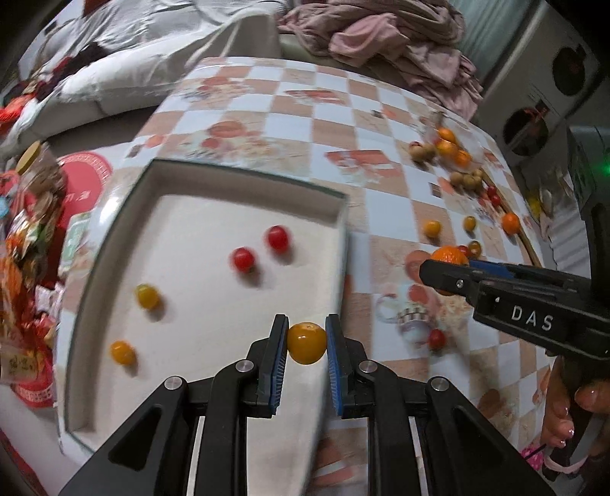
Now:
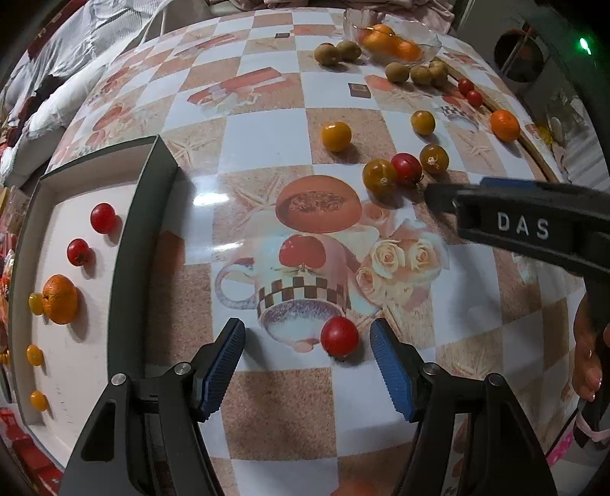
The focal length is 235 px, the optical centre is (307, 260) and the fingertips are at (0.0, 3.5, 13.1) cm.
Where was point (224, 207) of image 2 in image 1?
[376, 259]
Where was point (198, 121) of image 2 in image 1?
[341, 182]
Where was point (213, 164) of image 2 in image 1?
[364, 225]
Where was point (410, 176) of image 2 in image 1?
[465, 261]
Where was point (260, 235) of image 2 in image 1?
[397, 281]
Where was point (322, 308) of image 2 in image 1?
[426, 326]
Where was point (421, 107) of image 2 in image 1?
[467, 209]
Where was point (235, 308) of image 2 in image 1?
[386, 322]
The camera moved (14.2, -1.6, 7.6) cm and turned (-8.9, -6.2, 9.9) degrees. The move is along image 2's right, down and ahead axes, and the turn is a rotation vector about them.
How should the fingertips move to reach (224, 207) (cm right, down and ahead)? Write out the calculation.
Match in image 1: (376, 259)
Lens distortion: small
With the camera's turn undone = (376, 259) rotated by (8.9, 6.2, -9.9) degrees = (401, 207)
Shift in x = 401 - 224 = 177 px
Pixels from centre = 401 - 307 = 94 px
Depth = (focal length × move right - pixels from centre × move ahead) / shift = (235 × 14.2 - 94 × 7.6) / 177 = (3337 - 714.4) / 177 = 2622.6 / 177 = 14.8 cm
Right of the camera ≈ -5.6 cm
Down from the camera ≈ -3.6 cm
From the fingertips = (right, down, depth) - fingertips = (-5.6, -3.6, 14.8) - (0.0, 3.5, 13.1) = (-5.6, -7.1, 1.7) cm
Is that point where the fingertips would close? no
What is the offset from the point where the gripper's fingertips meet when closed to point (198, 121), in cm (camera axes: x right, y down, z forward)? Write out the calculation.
Match in image 1: (341, 182)
Lens distortion: too large to triangulate
Depth ≈ 16.2 cm
Right of the camera ≈ -9.5 cm
Down from the camera ≈ -12.1 cm
From the fingertips = (right, down, depth) - fingertips = (-9.5, -12.1, 16.2) - (0.0, 3.5, 13.1) = (-9.5, -15.6, 3.1) cm
Is that point where the fingertips would close? no
